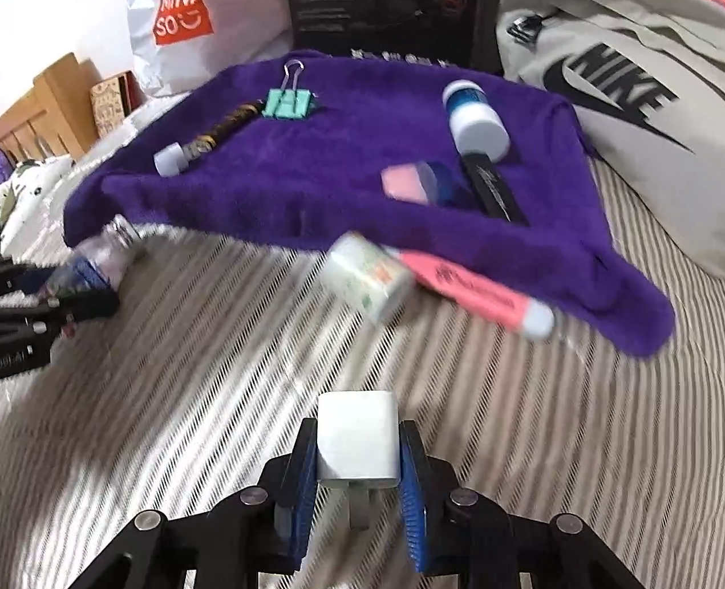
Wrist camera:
does the white charger at (357,443) sit further than 20 cm away from the lens
Answer:
Nope.
Find which of the surface at (104,346) and the surface at (310,129) lies farther from the camera.
Answer:
The surface at (310,129).
Let me check the distance from the white charger at (357,443) to the surface at (104,346).
Answer:
~15.9 cm.
Checking: how far is the surface at (530,541) from my camera right now?
Answer:
~5.8 cm.
Which is closer: the surface at (624,498), the surface at (75,312)?
Answer:
The surface at (624,498).
How far from the camera would you say the surface at (449,529) is?
Answer:
~6.3 cm.
depth from camera for the surface at (466,380)
Answer:
~14.0 cm.
